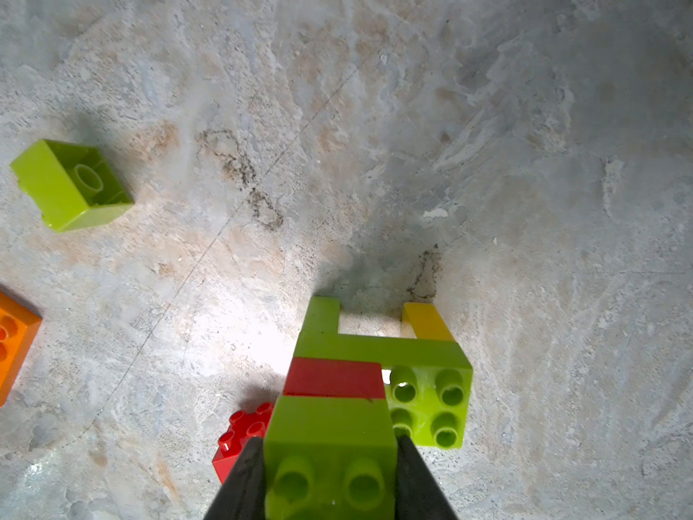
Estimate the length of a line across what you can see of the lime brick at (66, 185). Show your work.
Actual size: about 3.6 cm
Endpoints: (37, 206), (104, 160)
Size in the image = sqrt((104 - 37)^2 + (206 - 160)^2) = 81 px
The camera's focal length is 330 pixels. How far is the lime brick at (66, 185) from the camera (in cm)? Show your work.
Distance = focal length * actual size / size in the image = 330 * 3.6 / 81 = 14.7 cm
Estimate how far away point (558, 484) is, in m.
0.198
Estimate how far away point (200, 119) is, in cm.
16.0
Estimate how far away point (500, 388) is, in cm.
18.5
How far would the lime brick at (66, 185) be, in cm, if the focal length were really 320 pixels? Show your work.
Distance = focal length * actual size / size in the image = 320 * 3.6 / 81 = 14.2 cm
